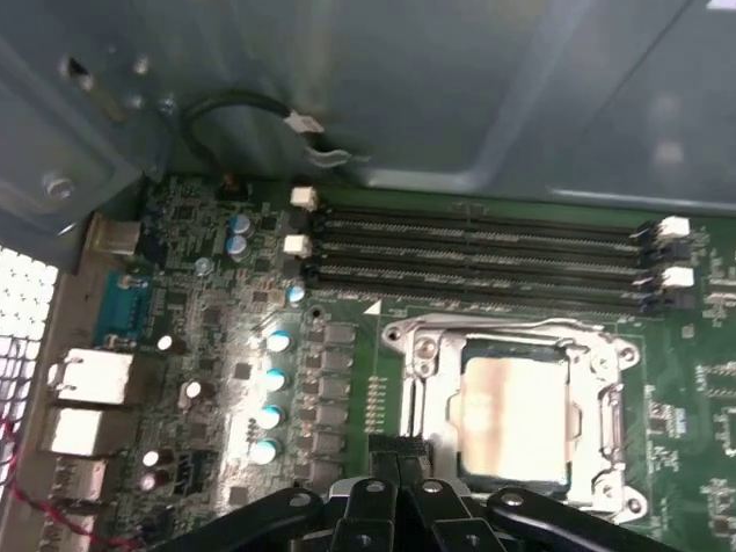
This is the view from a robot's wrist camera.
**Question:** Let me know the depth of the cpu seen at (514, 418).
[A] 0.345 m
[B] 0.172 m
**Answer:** B

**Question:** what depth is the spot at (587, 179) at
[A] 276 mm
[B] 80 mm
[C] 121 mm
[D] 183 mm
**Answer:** D

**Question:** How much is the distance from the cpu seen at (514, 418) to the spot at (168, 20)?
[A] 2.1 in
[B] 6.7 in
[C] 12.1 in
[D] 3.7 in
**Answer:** B

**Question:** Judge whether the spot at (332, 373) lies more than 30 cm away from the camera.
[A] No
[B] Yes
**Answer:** A

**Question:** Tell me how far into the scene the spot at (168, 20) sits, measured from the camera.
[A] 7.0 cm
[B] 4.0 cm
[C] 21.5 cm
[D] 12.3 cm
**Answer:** D

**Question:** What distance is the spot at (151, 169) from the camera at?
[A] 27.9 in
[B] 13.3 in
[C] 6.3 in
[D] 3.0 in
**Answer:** C

